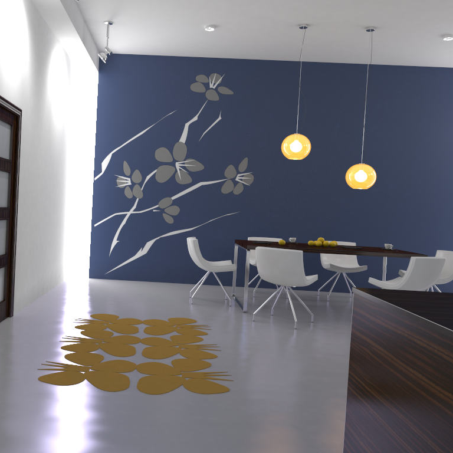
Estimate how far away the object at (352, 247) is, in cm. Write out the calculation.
Opposite edges: (341, 247), (361, 247)
Real span ~ 24.9 cm
Apparent span = 361 - 341 = 20 px
Focal length ~ 520 px
Depth = focal length * real span / apparent span = 520 * 24.9 / 20 = 647.4 cm
